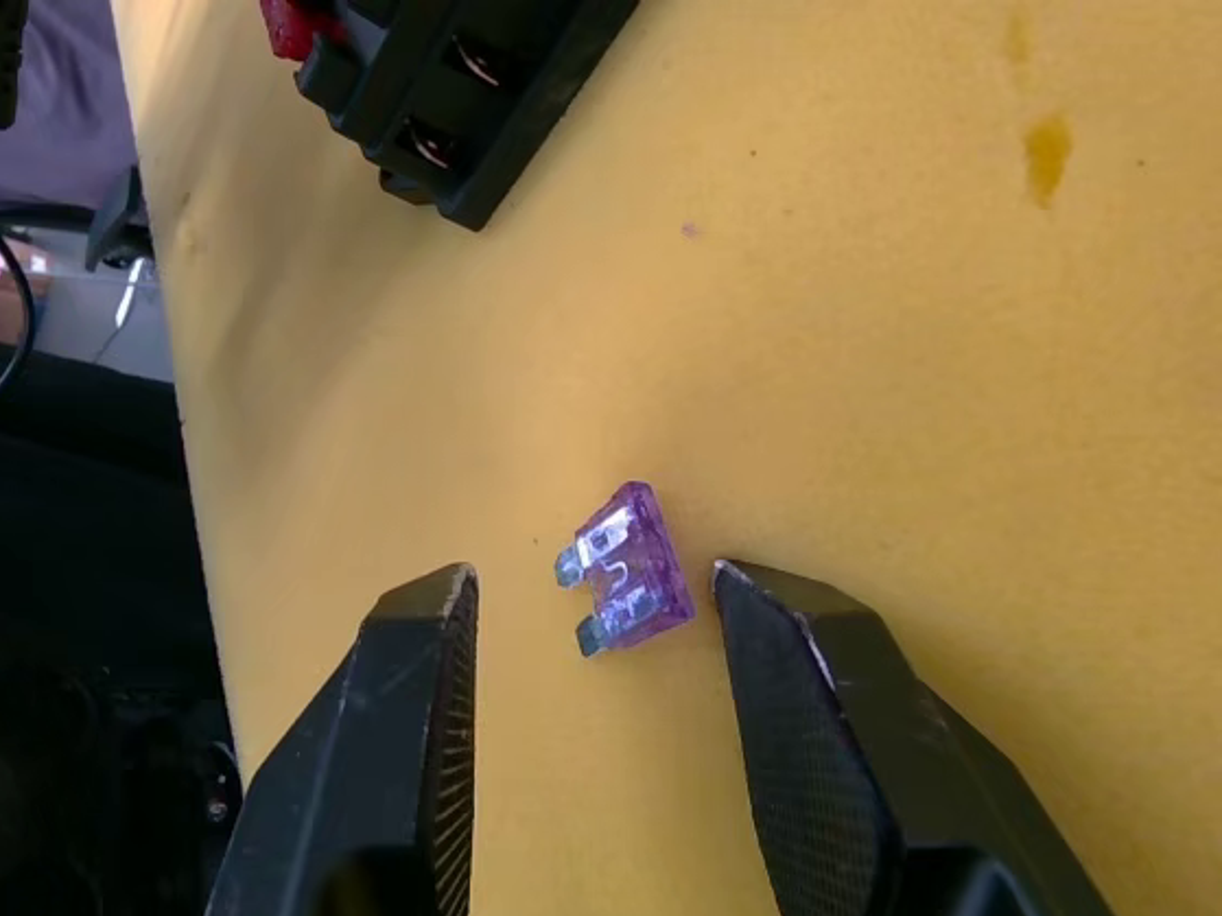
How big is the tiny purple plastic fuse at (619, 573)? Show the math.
Physical size ≈ 1.7 cm
Endpoints: (599, 513), (643, 641)
Size in the image = √((643 − 599)² + (641 − 513)²) = 135 px
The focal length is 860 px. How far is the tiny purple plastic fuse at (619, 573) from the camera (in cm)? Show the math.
Depth = focal length × physical size / size in the image = 860 × 1.7 / 135 = 10.8 cm
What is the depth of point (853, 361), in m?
0.091
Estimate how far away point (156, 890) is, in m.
0.242
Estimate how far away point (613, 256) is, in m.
0.122
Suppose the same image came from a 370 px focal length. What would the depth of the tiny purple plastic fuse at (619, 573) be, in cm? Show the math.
Depth = focal length × physical size / size in the image = 370 × 1.7 / 135 = 4.7 cm
